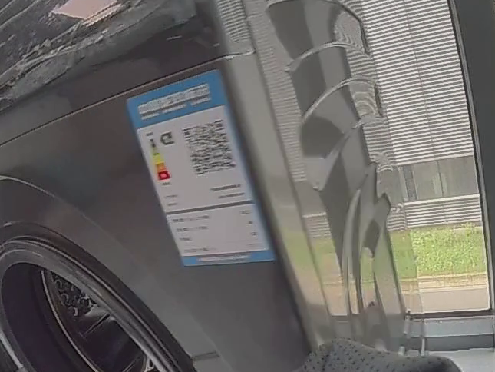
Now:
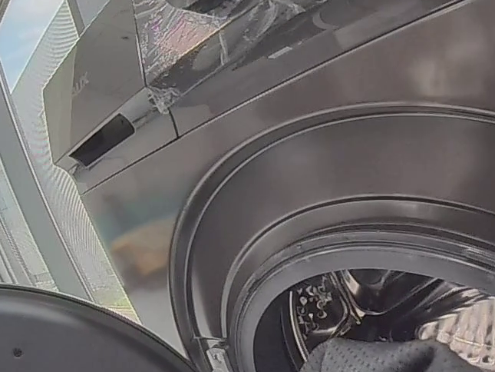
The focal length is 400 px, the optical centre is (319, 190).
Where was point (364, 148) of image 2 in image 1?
[17, 198]
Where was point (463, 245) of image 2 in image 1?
[65, 257]
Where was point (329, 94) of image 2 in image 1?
out of view
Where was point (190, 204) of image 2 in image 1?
out of view
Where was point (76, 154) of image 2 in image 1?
out of view
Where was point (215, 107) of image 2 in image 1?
out of view
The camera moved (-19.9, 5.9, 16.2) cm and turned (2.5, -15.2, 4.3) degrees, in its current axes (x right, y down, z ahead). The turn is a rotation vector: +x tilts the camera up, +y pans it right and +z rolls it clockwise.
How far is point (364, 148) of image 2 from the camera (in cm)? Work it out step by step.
Same point in image 1: (17, 198)
Lens distortion: too large to triangulate
Depth ~ 19.9 cm
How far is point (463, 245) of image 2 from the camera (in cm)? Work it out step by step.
Same point in image 1: (65, 257)
Lens distortion: too large to triangulate
Depth ~ 19.2 cm
